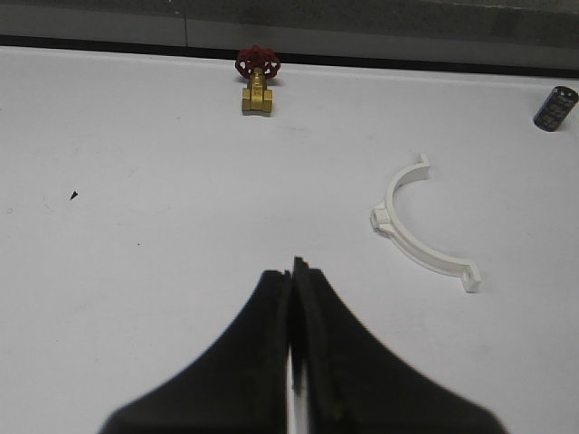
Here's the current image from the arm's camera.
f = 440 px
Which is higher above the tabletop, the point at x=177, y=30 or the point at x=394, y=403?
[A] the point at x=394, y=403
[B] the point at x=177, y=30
A
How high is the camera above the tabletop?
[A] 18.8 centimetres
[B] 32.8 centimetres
B
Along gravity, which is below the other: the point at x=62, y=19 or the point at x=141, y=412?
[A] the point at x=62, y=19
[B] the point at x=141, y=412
A
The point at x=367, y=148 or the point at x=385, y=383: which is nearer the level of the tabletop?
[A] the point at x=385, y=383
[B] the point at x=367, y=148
B
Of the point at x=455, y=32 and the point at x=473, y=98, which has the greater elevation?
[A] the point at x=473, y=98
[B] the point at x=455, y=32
B
